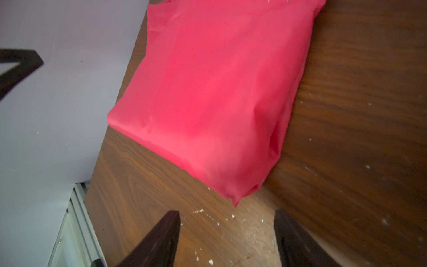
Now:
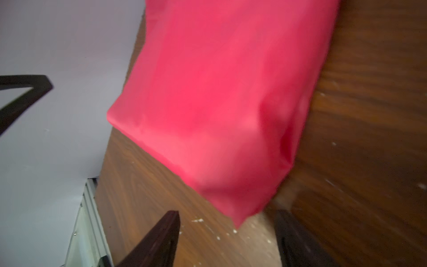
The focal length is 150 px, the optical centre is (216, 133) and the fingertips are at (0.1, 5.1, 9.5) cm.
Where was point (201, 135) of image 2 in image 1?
[206, 133]
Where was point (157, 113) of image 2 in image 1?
[163, 113]
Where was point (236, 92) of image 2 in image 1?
[234, 97]
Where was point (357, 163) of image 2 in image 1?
[326, 153]
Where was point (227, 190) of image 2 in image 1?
[229, 177]
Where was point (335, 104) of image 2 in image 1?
[310, 109]
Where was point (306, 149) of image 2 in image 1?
[289, 144]
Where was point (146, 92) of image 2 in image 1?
[151, 95]
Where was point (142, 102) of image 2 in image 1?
[148, 104]
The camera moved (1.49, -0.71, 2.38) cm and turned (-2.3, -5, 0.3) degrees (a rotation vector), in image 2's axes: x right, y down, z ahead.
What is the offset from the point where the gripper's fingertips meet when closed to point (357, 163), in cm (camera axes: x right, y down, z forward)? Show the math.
In image 1: (326, 153)
Lens distortion: small
With the camera's turn undone = (326, 153) rotated by (2.3, 5, -0.3) degrees = (347, 147)
Shift in y = 147 - 163 = -16 px
Pixels from centre = 147 - 133 = 14 px
Depth = (focal length * move down - pixels from centre * move ahead) / shift = (150 * (-0.71) - 14 * 2.38) / (-16) = (-106.5 - 33.32) / (-16) = -139.82 / (-16) = 8.7 cm
Right of the camera = (x - centre x) * depth / focal length = (357 - 216) * 8.7 / 150 = 8.2 cm
Down from the camera = (y - centre y) * depth / focal length = (163 - 133) * 8.7 / 150 = 1.7 cm
Offset = (right, down, depth) - fingertips = (8.2, 1.7, 8.7) - (0.1, 5.1, 9.5) = (8.1, -3.4, -0.8) cm
If I closed now, would that point be between the fingertips? no
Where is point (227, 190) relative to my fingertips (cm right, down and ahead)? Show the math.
In image 1: (229, 177)
Lens distortion: small
With the camera's turn undone = (229, 177) rotated by (2.3, 5, -0.3) degrees = (242, 171)
Shift in y = 171 - 190 = -19 px
Pixels from centre = 171 - 133 = 38 px
Depth = (focal length * move down - pixels from centre * move ahead) / shift = (150 * (-0.71) - 38 * 2.38) / (-19) = (-106.5 - 90.44) / (-19) = -196.94 / (-19) = 10.4 cm
Right of the camera ~ 0.8 cm
Down from the camera ~ 3.6 cm
Offset = (right, down, depth) - fingertips = (0.8, 3.6, 10.4) - (0.1, 5.1, 9.5) = (0.7, -1.5, 0.9) cm
If I closed now, would that point be between the fingertips? maybe
